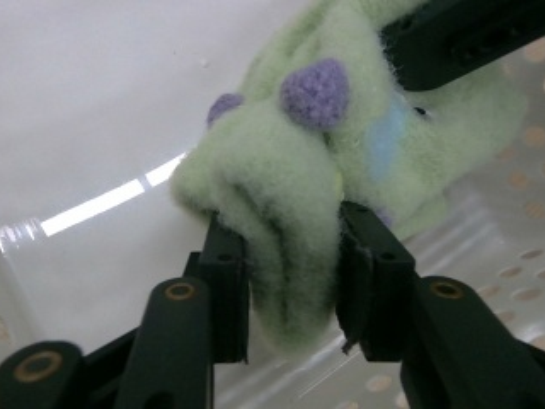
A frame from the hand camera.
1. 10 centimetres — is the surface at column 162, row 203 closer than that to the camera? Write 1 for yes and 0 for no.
0
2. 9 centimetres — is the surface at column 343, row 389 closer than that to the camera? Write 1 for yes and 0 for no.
0
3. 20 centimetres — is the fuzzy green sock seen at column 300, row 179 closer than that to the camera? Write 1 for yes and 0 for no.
1
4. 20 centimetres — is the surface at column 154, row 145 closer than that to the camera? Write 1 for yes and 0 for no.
1
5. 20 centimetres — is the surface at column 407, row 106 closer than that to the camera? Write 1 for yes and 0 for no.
1
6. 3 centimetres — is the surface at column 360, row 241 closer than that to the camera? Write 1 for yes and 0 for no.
0
